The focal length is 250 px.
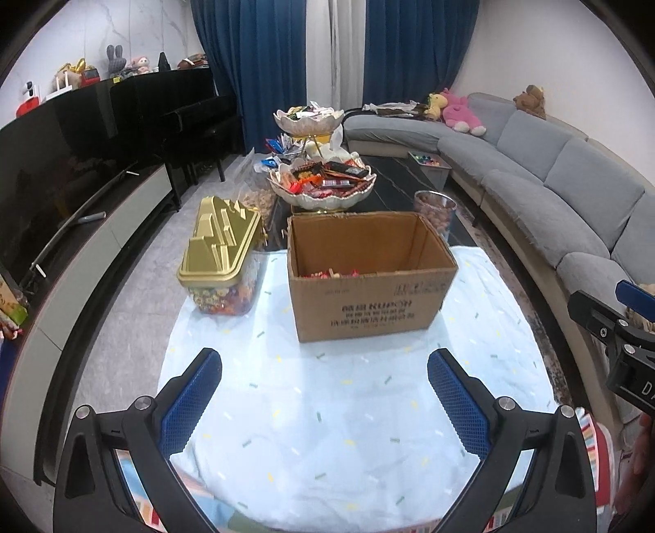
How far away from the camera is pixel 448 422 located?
0.983 ft

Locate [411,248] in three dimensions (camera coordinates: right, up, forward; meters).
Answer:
(0.168, 0.058, 0.463)

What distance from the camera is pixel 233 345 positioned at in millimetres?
404

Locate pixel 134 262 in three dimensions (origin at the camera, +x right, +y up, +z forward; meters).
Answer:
(-1.140, 0.096, 1.190)

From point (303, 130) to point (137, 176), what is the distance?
1374 mm

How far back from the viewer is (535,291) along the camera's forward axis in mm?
929

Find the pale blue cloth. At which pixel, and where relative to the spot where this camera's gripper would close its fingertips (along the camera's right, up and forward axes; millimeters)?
(327, 429), offset (5, -176, 177)

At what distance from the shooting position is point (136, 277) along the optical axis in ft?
3.664

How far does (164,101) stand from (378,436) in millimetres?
2282

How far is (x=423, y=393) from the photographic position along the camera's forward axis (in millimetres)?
338

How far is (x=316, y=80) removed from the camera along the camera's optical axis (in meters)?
1.912

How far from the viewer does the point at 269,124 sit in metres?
2.190

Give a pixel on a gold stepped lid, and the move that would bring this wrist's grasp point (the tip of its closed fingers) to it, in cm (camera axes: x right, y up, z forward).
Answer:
(222,242), offset (-17.3, 9.5, 26.8)

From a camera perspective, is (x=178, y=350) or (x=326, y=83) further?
(x=326, y=83)

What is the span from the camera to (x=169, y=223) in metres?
1.480

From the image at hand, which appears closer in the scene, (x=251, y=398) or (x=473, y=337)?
(x=251, y=398)

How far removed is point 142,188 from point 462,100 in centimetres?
297.2

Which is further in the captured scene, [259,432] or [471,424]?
[259,432]

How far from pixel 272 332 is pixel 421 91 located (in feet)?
9.367
